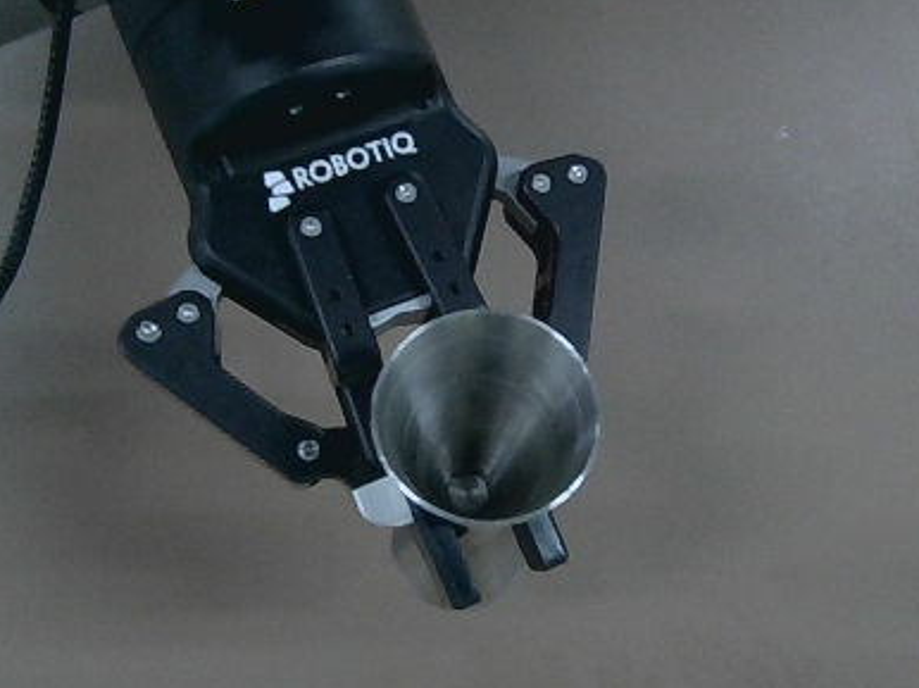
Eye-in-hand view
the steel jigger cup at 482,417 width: 4.8 cm
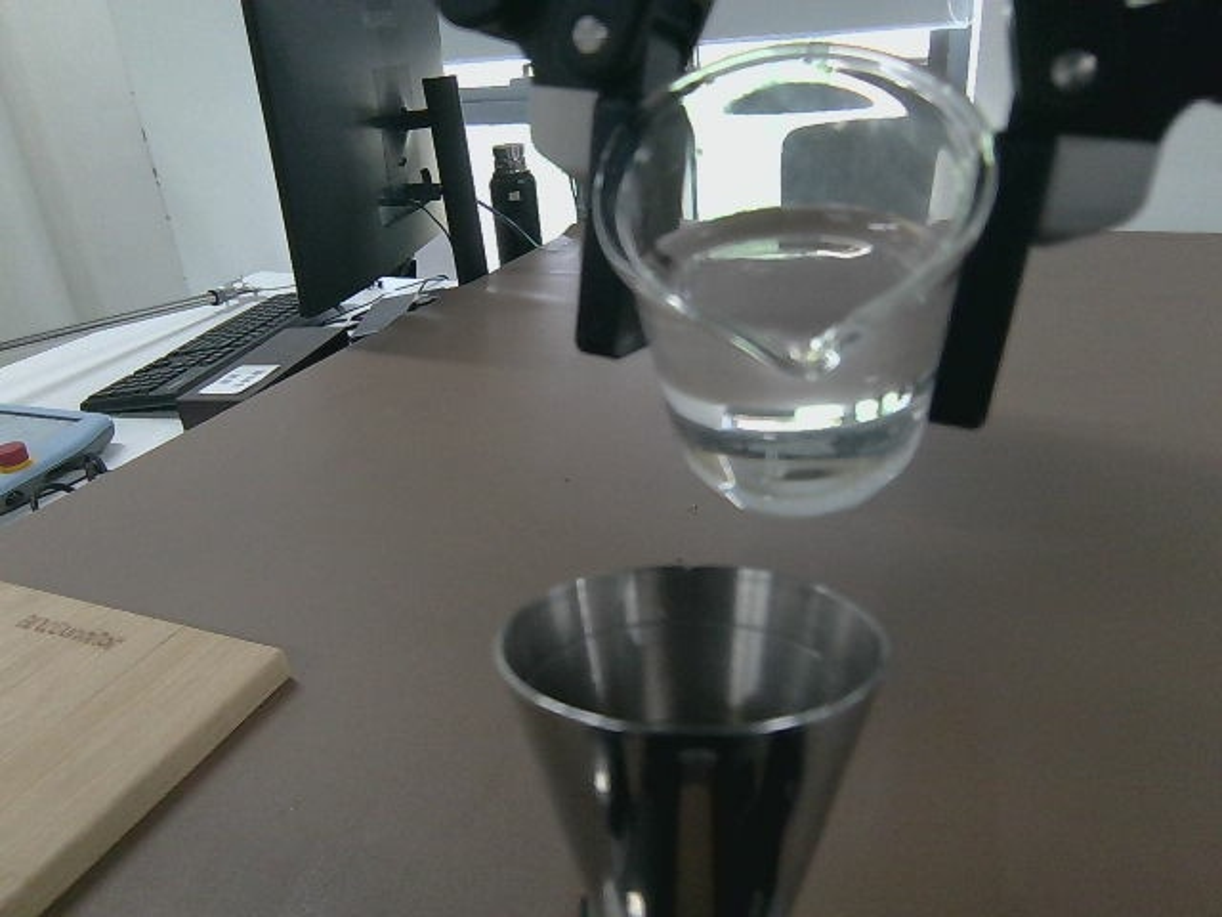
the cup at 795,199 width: 4.9 cm
